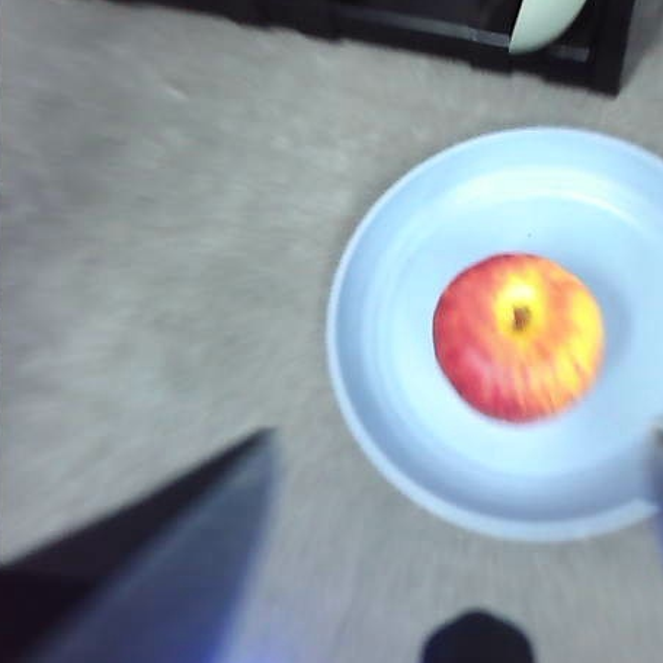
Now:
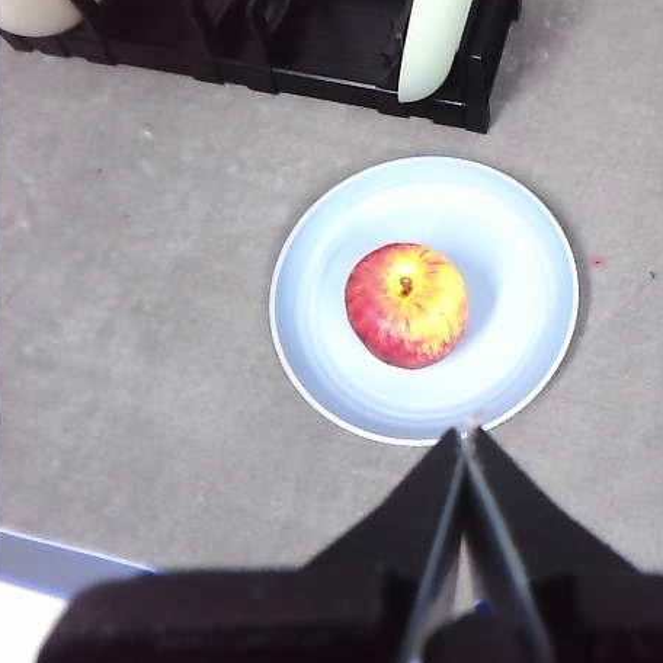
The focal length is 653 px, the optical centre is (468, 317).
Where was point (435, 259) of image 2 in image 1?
[562, 280]
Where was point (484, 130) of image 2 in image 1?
[614, 92]
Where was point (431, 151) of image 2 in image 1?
[542, 122]
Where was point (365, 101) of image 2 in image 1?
[456, 49]
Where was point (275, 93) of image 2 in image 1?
[336, 41]
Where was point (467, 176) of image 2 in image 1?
[595, 156]
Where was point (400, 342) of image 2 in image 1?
[512, 396]
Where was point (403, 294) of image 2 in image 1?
[517, 329]
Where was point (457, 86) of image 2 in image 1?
[587, 30]
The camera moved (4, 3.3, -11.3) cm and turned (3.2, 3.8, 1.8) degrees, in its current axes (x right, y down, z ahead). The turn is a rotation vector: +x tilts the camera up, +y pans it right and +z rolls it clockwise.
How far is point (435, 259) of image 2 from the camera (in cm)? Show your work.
Same point in image 1: (562, 280)
Lens distortion: small
Without the rotation = (562, 280) rotated by (-3.2, -3.8, -1.8) degrees = (517, 314)
Shift in x = 517 - 435 = 82 px
Pixels from centre = 517 - 468 = 49 px
Depth = (focal length * move right - pixels from centre * move ahead) / shift = (653 * 4 - 49 * (-11.3)) / 82 = (2612 - (-553.7)) / 82 = 3165.7 / 82 = 38.6 cm
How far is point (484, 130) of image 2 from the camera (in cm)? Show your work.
Same point in image 1: (614, 92)
Lens distortion: small
Without the rotation = (614, 92) rotated by (-3.2, -3.8, -1.8) degrees = (561, 131)
Shift in x = 561 - 484 = 77 px
Pixels from centre = 561 - 468 = 93 px
Depth = (focal length * move right - pixels from centre * move ahead) / shift = (653 * 4 - 93 * (-11.3)) / 77 = (2612 - (-1050.9)) / 77 = 3662.9 / 77 = 47.6 cm
